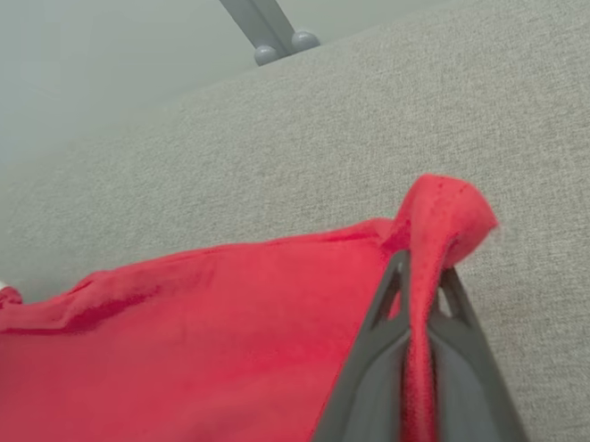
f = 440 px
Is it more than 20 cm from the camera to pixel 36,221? Yes.
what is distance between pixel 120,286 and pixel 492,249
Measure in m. 0.203 m.
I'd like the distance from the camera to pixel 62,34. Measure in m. 0.771 m.
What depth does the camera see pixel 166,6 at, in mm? 690 mm.
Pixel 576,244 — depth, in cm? 15.5 cm.
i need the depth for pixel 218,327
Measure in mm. 216 mm.
